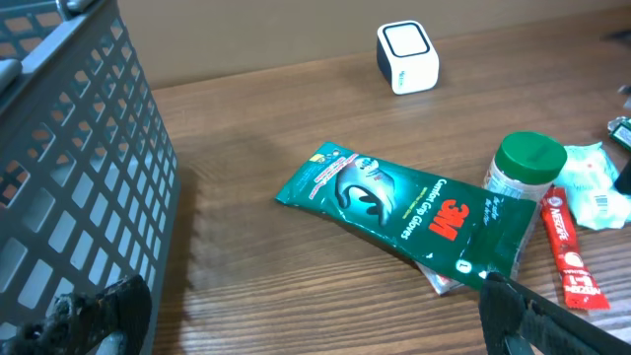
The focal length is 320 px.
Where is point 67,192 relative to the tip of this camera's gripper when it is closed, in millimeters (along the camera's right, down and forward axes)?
(-169, -24, 120)

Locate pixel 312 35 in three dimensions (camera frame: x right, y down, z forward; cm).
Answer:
(-1.2, -30.8, 68.6)

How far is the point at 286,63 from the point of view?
28.45 inches

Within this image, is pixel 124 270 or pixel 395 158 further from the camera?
pixel 395 158

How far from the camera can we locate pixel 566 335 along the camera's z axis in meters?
0.064

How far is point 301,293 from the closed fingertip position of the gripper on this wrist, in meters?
0.279

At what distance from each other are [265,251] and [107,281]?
0.179 m

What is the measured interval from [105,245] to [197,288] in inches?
5.69

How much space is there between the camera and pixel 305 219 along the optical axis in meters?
0.425

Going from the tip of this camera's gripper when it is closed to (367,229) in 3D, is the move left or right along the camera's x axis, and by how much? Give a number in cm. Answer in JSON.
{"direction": "right", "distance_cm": 5.7}

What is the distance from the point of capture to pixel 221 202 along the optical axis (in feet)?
1.505

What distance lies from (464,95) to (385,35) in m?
0.183

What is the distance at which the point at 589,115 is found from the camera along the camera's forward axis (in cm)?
50.8

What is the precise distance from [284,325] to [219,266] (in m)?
0.111

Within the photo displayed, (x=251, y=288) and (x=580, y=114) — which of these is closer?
(x=251, y=288)

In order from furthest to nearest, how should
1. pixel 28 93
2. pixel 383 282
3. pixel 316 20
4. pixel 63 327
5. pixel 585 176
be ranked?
pixel 316 20 > pixel 585 176 > pixel 383 282 > pixel 28 93 > pixel 63 327

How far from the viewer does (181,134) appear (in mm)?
581

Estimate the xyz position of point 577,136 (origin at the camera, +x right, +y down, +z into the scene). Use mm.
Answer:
(394, -63, 480)

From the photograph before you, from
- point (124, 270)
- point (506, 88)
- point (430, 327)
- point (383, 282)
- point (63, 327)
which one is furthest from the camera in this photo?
point (506, 88)

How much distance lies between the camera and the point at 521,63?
2.072 feet

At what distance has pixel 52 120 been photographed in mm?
206

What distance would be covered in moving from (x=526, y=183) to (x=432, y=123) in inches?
8.18

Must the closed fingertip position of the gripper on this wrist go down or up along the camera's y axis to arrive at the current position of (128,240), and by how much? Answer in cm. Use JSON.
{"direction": "down", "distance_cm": 2.3}

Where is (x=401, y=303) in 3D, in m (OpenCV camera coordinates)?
(0.089, 0.133, 0.339)

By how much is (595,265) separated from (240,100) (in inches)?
23.62

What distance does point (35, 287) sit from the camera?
0.591ft

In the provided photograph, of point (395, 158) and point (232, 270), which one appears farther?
point (395, 158)
